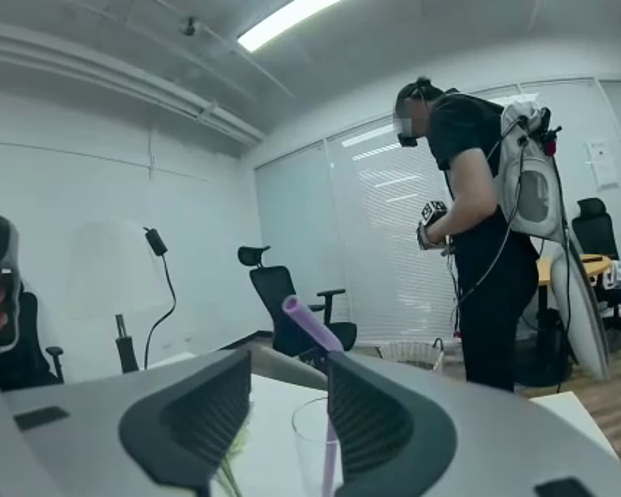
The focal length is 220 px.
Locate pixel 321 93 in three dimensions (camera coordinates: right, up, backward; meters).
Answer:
(0.166, 1.971, -2.436)

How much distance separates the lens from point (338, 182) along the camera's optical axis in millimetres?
2370

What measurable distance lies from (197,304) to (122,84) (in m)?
2.287

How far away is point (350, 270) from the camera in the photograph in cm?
231.8

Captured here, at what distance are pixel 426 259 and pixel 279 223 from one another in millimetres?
1748

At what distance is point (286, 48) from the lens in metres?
2.181

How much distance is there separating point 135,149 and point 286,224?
1924 mm

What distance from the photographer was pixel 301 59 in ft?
7.768

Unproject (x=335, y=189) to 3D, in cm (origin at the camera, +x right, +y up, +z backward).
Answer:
(28.6, 65.3, -239.0)

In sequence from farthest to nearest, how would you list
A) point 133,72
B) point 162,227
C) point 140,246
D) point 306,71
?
point 306,71
point 162,227
point 133,72
point 140,246

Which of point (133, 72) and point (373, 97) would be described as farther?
point (373, 97)

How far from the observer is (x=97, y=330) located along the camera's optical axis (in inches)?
48.69

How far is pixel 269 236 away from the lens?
9.264 feet

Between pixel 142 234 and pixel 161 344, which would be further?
pixel 161 344

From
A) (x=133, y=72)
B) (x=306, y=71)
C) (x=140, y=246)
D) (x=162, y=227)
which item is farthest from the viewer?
(x=306, y=71)

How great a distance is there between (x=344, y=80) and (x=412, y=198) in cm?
169.1

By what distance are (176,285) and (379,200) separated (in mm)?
2246

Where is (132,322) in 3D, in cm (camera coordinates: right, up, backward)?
(-157.2, -66.7, -151.7)

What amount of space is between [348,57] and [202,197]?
8.372ft

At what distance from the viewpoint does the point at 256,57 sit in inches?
87.09

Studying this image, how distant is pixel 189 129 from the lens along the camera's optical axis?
92.43 inches

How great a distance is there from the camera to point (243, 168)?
3.021 m

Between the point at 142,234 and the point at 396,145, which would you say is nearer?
the point at 142,234
